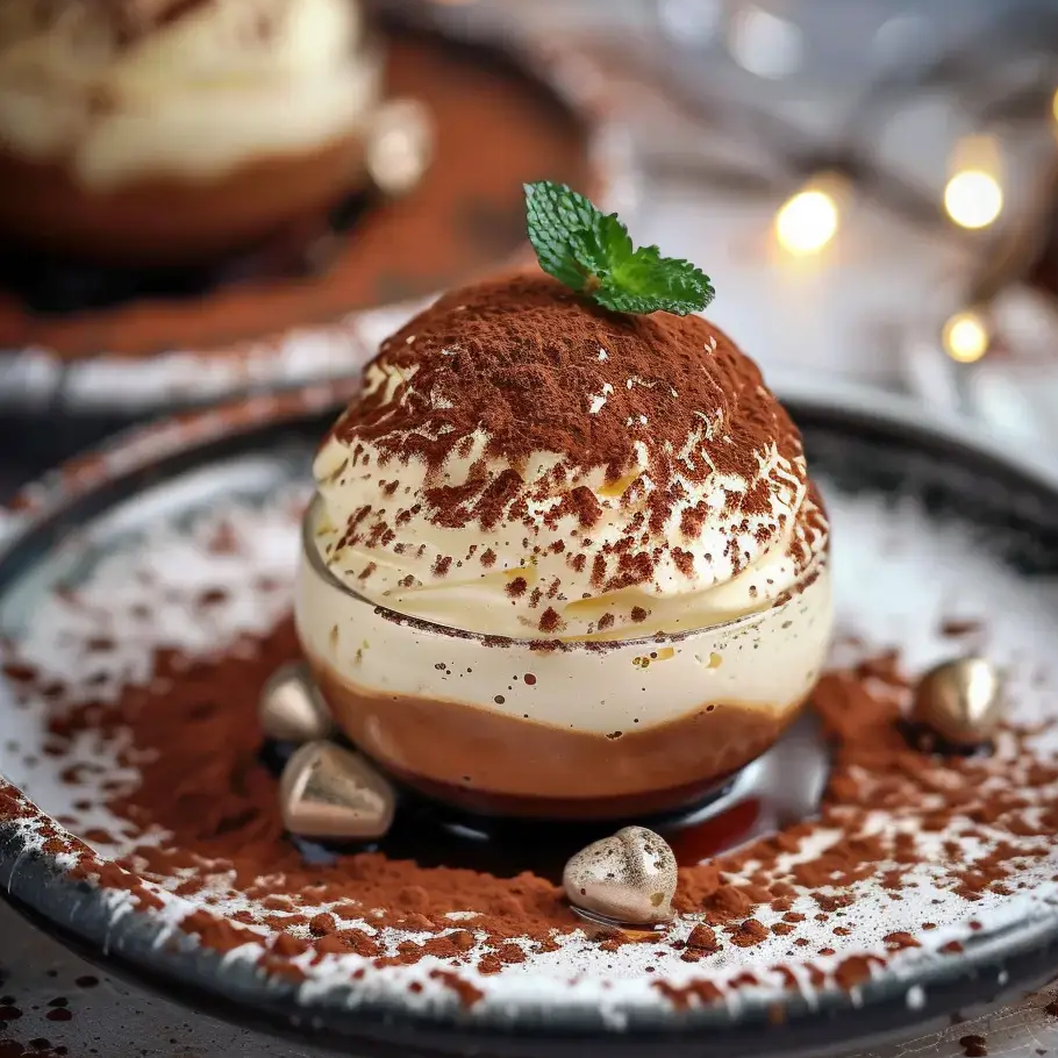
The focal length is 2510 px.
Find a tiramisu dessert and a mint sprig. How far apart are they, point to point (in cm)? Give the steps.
Tiramisu dessert: pixel (563, 540), depth ≈ 38.4 cm
Mint sprig: pixel (606, 257), depth ≈ 41.1 cm
Difference across the image ≈ 4.7 cm
Depth difference = 41.1 − 38.4 = 2.7 cm
Distance = √(difference across the image² + depth difference²) = √(4.7² + 2.7²) = 5.4 cm
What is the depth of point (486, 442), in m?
0.391
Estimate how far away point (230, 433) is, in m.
0.496
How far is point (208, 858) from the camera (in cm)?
39.4
